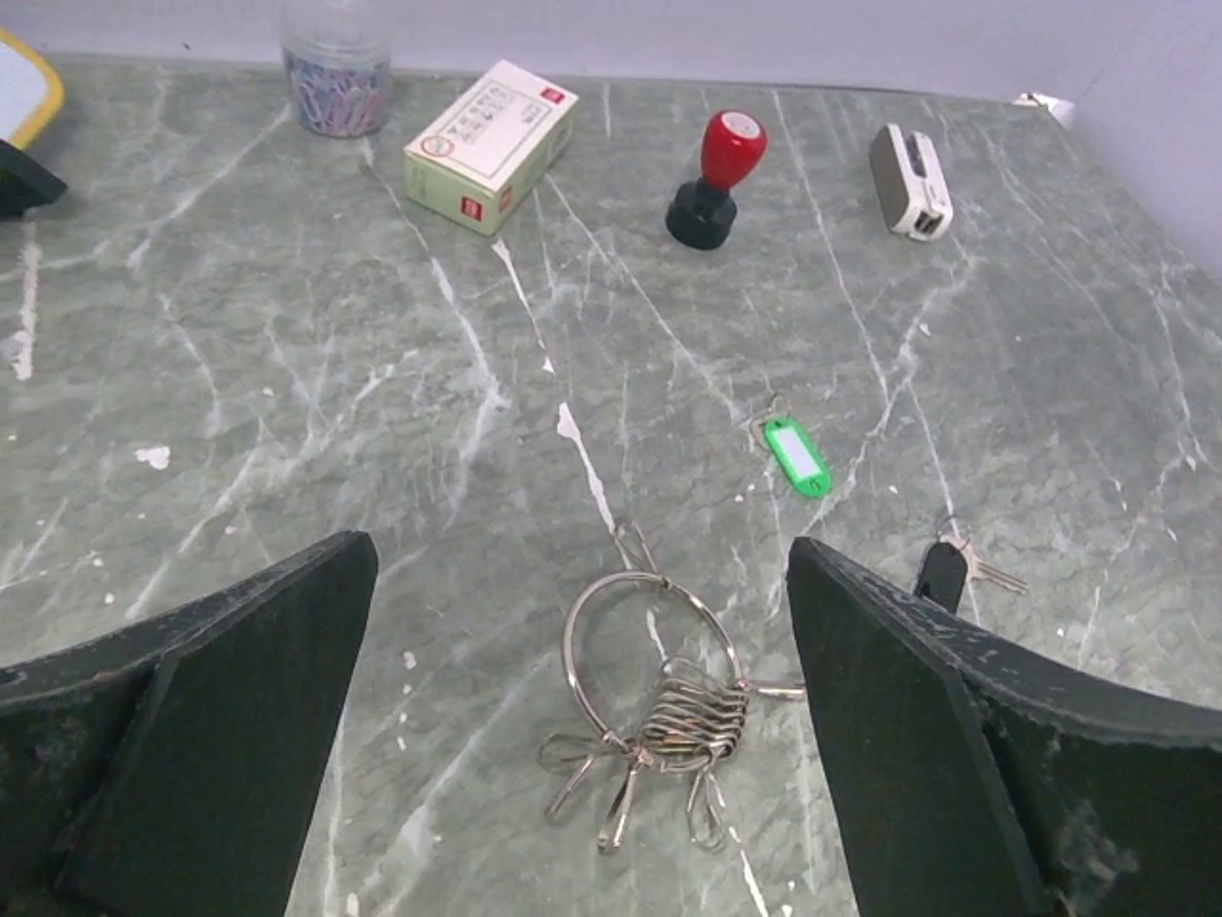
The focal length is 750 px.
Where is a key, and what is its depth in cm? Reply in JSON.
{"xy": [982, 572], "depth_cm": 38.5}
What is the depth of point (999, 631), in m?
0.368
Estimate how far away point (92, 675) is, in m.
0.075
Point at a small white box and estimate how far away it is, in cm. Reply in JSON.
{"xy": [478, 161], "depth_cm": 40.3}
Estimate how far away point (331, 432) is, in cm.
33.1
